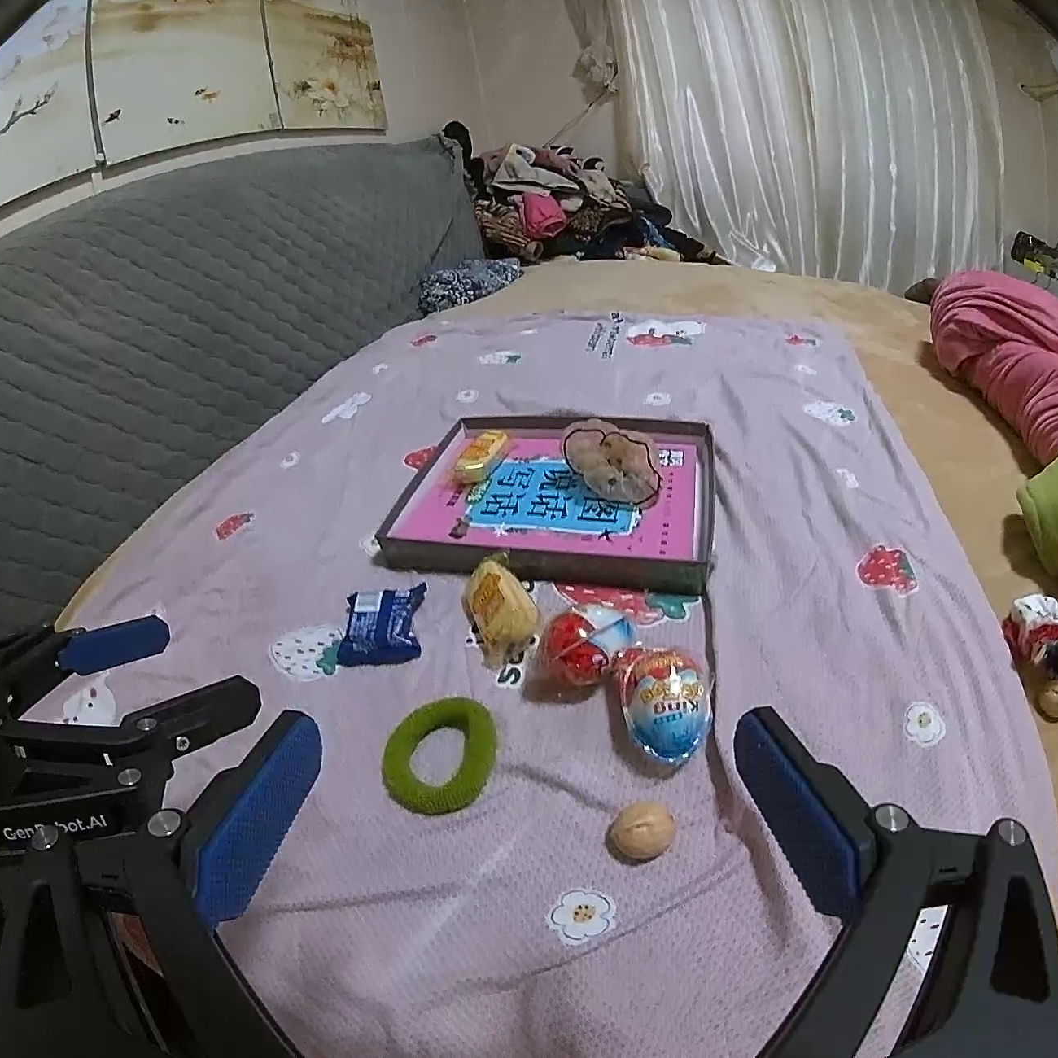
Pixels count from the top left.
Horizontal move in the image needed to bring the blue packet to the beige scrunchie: right.
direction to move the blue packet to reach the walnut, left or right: right
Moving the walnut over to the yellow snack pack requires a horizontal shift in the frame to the left.
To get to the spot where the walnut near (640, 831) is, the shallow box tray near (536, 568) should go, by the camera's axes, 53 mm to the right, 139 mm down and 190 mm back.
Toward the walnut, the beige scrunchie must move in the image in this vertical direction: down.
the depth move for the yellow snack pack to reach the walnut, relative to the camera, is closer
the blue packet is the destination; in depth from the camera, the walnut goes farther
